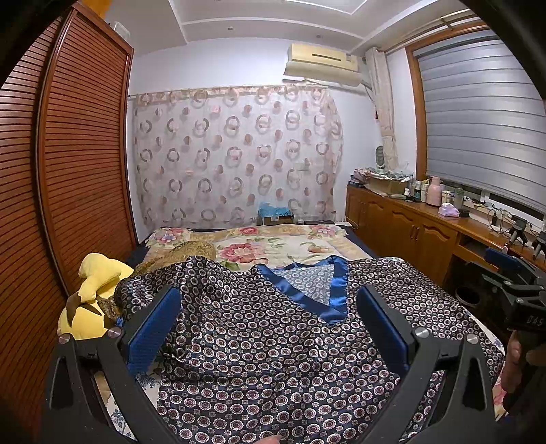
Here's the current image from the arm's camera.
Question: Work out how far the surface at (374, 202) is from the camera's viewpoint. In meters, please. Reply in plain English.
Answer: Estimated at 1.85 m.

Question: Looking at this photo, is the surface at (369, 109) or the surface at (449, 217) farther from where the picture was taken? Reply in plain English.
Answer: My answer is the surface at (369, 109).

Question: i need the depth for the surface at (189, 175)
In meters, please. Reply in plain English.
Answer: That's 2.03 m.

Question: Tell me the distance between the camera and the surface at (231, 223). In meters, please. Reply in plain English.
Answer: It's 2.24 m away.

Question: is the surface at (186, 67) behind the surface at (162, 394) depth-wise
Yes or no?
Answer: yes

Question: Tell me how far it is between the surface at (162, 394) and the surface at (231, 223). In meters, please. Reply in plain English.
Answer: 2.09 m or so.

